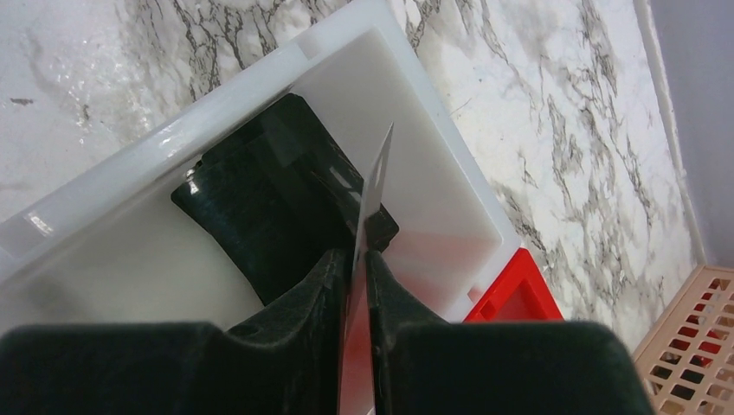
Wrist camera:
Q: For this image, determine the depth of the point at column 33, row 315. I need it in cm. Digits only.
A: 14.5
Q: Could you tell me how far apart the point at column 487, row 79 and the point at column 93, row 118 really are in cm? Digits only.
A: 23.2
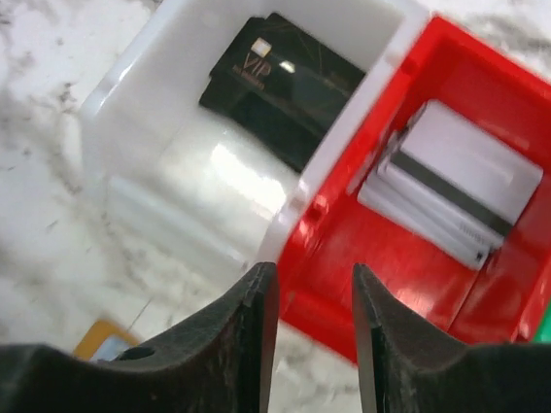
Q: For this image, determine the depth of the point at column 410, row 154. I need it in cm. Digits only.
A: 25.7
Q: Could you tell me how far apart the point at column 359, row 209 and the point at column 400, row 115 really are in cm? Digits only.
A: 6.9
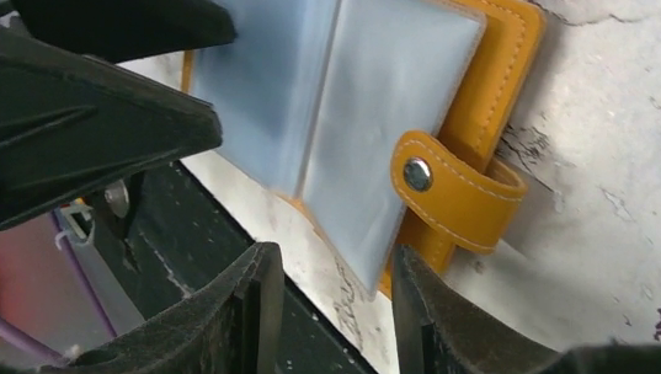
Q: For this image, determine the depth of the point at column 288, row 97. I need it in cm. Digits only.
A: 20.5
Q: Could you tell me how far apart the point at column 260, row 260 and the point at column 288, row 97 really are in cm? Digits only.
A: 9.4
